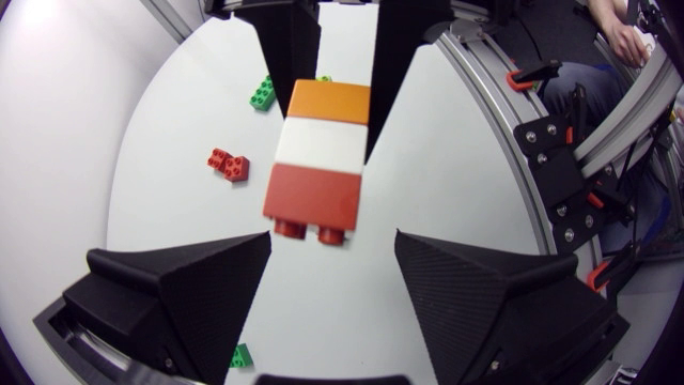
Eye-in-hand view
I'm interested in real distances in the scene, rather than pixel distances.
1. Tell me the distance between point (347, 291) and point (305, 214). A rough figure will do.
0.21 metres
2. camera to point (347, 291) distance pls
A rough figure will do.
0.25 metres
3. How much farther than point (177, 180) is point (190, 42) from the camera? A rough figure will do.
0.24 metres
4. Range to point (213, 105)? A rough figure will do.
0.44 metres
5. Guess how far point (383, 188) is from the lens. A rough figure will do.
0.28 metres
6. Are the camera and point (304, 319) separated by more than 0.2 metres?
Yep
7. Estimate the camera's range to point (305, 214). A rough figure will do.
0.08 metres
